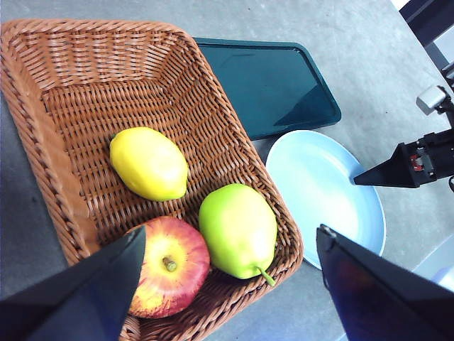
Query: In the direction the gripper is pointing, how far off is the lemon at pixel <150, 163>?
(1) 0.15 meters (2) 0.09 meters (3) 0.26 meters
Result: (1) 0.15 meters
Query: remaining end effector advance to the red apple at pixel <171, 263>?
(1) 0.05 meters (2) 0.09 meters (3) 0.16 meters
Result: (2) 0.09 meters
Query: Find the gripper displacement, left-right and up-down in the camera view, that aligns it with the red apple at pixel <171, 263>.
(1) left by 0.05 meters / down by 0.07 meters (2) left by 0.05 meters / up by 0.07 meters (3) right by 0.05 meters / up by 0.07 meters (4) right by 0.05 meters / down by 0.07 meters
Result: (1) left by 0.05 meters / down by 0.07 meters
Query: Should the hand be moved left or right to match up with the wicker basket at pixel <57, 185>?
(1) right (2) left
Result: (2) left
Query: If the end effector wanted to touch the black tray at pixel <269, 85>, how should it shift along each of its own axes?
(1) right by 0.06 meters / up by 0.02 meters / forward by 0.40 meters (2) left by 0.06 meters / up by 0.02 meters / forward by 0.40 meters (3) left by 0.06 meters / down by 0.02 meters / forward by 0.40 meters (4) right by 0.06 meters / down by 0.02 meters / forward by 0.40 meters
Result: (1) right by 0.06 meters / up by 0.02 meters / forward by 0.40 meters
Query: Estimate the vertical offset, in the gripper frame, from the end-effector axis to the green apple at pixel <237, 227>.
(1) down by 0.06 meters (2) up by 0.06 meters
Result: (1) down by 0.06 meters
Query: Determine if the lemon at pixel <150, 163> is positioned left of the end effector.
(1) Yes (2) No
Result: (1) Yes
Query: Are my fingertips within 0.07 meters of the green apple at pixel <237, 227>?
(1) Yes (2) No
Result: (2) No
